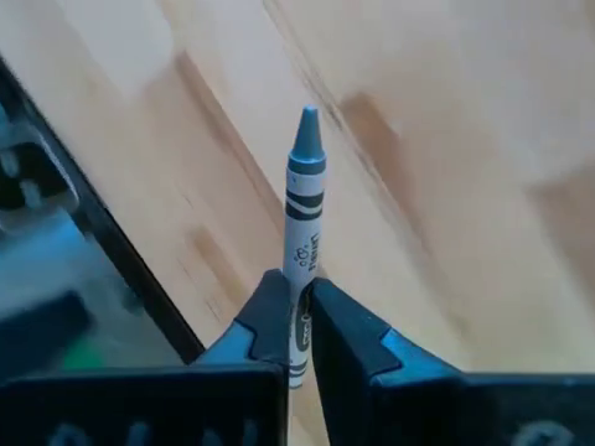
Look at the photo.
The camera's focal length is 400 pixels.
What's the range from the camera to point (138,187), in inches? ~8.1 in
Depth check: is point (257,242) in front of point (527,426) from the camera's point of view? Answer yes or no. no
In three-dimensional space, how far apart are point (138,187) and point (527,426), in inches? ~7.9 in
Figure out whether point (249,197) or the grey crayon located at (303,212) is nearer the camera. the grey crayon located at (303,212)
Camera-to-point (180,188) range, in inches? ~7.8 in
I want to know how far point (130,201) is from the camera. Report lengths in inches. ~8.3 in
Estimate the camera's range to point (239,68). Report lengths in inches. ~6.6 in
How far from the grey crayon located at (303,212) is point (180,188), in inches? ~5.0 in
